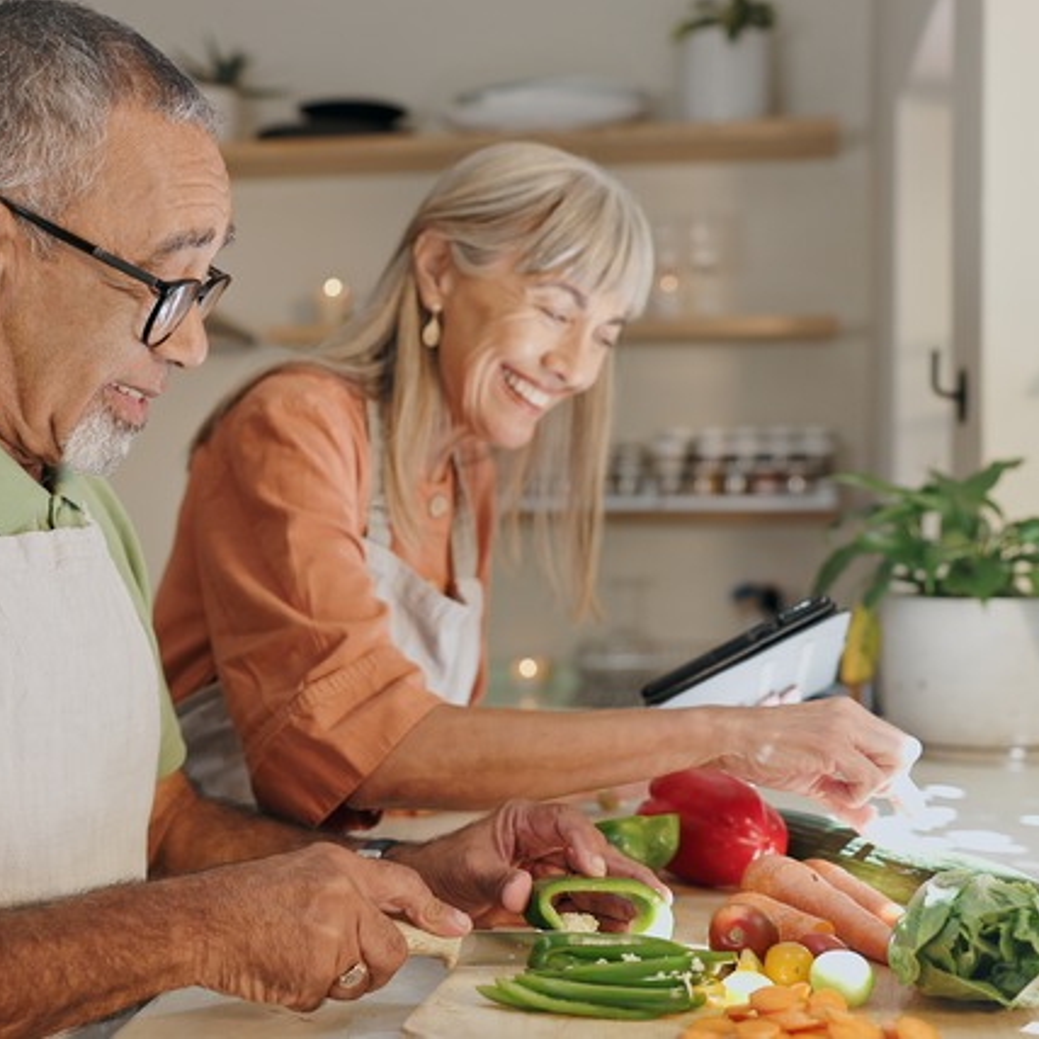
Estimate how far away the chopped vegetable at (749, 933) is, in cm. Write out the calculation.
Opposite edges: (708, 930), (779, 930)
Real size ≈ 4.6 cm
Size in the image = 779 − 708 = 71 px
Focal length ≈ 1740 px
Distance from the camera = focal length × real size / size in the image = 1740 × 4.6 / 71 = 112.7 cm
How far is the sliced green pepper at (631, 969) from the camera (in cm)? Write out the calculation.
Opposite edges: (529, 974), (735, 962)
Real size ≈ 11.8 cm
Size in the image = √((735 − 529)² + (974 − 962)²) = 206 px
Distance from the camera = focal length × real size / size in the image = 1740 × 11.8 / 206 = 99.7 cm
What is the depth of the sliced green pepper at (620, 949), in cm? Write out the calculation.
Opposite edges: (527, 957), (692, 949)
Real size ≈ 9.8 cm
Size in the image = √((692 − 527)² + (957 − 949)²) = 165 px
Distance from the camera = focal length × real size / size in the image = 1740 × 9.8 / 165 = 103.3 cm
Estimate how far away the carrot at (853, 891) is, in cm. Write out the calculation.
Opposite edges: (811, 858), (900, 920)
Real size ≈ 7.2 cm
Size in the image = √((900 − 811)² + (920 − 858)²) = 108 px
Distance from the camera = focal length × real size / size in the image = 1740 × 7.2 / 108 = 116.0 cm
